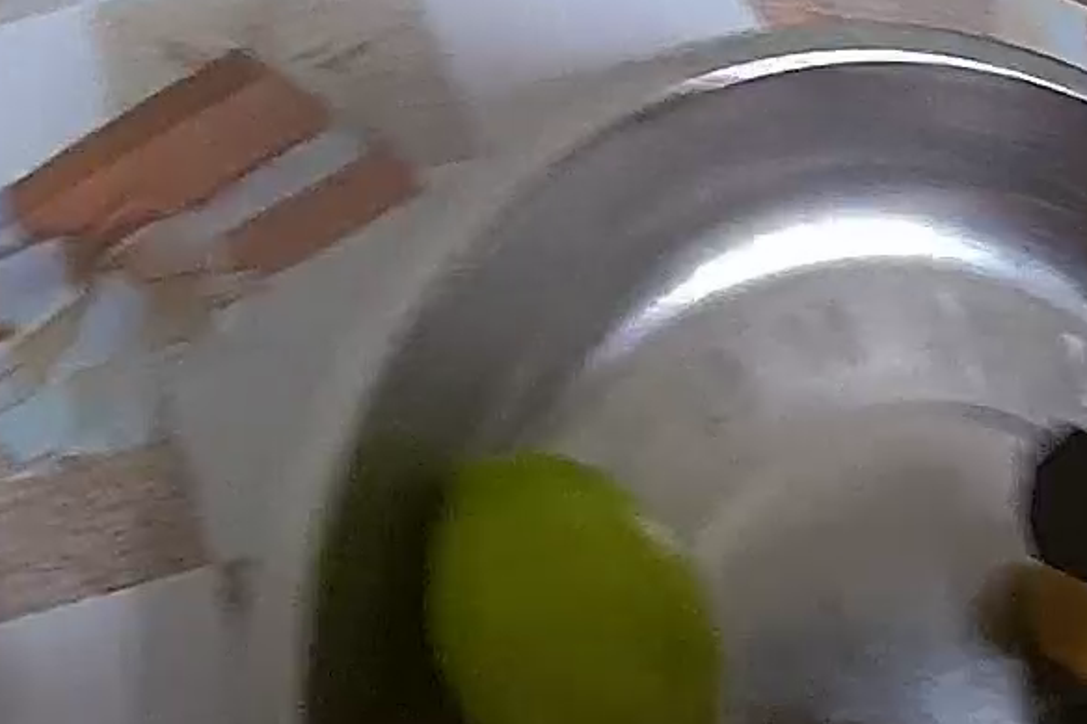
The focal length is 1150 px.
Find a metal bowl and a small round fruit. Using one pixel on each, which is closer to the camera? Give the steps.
Metal bowl: at (816, 289), depth ≈ 19.8 cm
Small round fruit: at (566, 616), depth ≈ 15.2 cm
Depths: 15.2 < 19.8
Answer: small round fruit
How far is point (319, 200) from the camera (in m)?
0.204
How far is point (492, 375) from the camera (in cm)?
17.9
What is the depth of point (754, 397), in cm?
19.4
